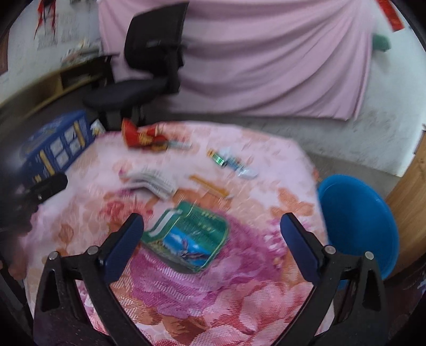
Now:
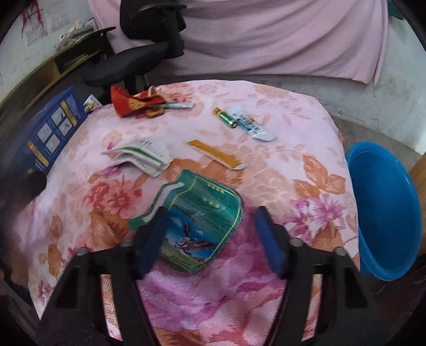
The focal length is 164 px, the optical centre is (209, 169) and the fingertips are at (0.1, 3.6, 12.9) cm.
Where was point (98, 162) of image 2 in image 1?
[110, 183]
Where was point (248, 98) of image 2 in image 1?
[236, 142]
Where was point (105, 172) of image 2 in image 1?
[119, 193]
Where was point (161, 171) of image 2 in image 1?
[170, 196]
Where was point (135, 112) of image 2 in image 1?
[142, 146]
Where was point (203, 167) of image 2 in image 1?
[201, 196]
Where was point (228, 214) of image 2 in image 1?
[218, 234]
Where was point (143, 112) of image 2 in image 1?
[149, 147]
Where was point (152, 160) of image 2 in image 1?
[163, 187]
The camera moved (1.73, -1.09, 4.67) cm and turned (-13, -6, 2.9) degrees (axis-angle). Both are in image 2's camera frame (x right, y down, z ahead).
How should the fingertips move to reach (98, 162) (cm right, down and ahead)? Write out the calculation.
Same point in image 1: (110, 183)
Lens distortion: too large to triangulate
Estimated depth ~ 15.9 cm
Right of the camera ~ -13.1 cm
Down from the camera ~ -0.8 cm
Offset = (right, down, depth) - fingertips = (-13.1, -0.8, 15.9) - (0.1, 3.6, 12.9) = (-13.2, -4.4, 3.0) cm
If I closed now, would that point be between the fingertips? no
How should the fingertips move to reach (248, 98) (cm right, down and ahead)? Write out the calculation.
Same point in image 1: (236, 142)
Lens distortion: small
Corrected for the turn = (236, 142) rotated by (13, 6, -2.9) degrees = (254, 98)
Shift in x = 254 - 248 = 6 px, too small to triangulate
Estimated depth ~ 23.1 cm
Right of the camera ~ 6.0 cm
Down from the camera ~ -10.9 cm
Offset = (right, down, depth) - fingertips = (6.0, -10.9, 23.1) - (0.1, 3.6, 12.9) = (5.9, -14.5, 10.2) cm
If I closed now, would that point be between the fingertips? no
